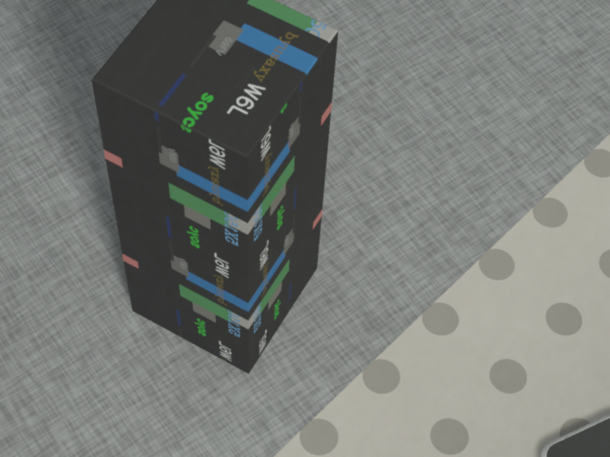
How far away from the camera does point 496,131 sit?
75.2 centimetres

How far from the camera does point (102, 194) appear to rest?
722 millimetres

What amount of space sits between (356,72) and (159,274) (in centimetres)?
20.7

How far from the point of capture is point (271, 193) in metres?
0.550

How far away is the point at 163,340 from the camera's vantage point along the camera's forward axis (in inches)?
26.72

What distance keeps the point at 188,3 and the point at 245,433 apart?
23.0 cm

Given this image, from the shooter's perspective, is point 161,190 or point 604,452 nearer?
point 161,190

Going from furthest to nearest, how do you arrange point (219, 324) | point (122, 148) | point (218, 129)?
point (219, 324)
point (122, 148)
point (218, 129)

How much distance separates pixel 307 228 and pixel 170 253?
7.4cm

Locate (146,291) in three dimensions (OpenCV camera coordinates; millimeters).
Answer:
(-79, 31, 654)

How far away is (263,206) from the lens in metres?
0.548

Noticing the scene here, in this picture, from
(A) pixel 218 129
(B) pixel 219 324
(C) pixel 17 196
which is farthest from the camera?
(C) pixel 17 196

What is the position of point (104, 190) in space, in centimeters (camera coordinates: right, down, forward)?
(-11.0, -2.1, 72.3)

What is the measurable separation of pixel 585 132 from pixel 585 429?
7.31 inches

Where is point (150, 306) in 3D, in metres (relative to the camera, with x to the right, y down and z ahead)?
(-0.078, 0.040, 0.667)

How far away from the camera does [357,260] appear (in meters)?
0.706

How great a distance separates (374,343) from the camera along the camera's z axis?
68.2cm

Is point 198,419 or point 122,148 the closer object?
point 122,148

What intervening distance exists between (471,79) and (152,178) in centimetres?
28.0

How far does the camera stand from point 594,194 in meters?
0.732

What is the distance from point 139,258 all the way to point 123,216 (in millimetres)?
35

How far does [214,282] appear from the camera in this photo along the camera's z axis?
602mm
